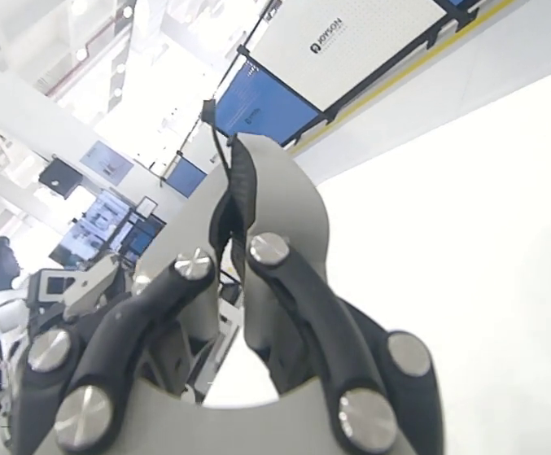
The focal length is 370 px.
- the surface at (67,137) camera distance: 3.34m.
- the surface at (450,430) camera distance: 0.33m.
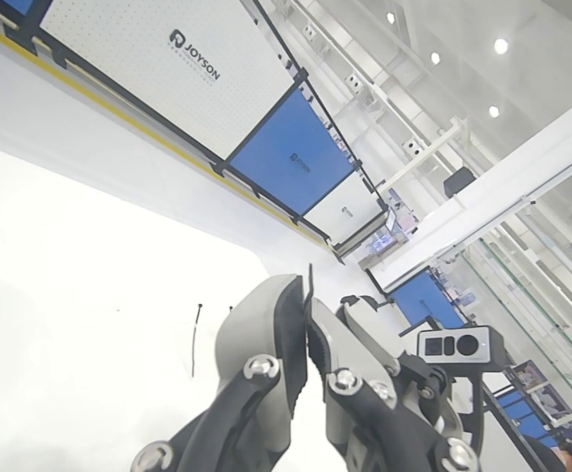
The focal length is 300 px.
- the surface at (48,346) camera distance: 0.28m.
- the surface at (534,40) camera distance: 3.49m.
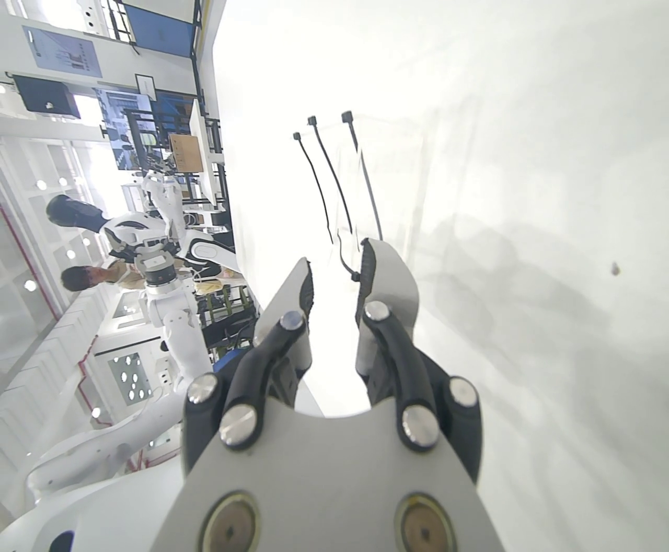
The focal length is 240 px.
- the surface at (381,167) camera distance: 0.15m.
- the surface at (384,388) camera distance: 0.07m.
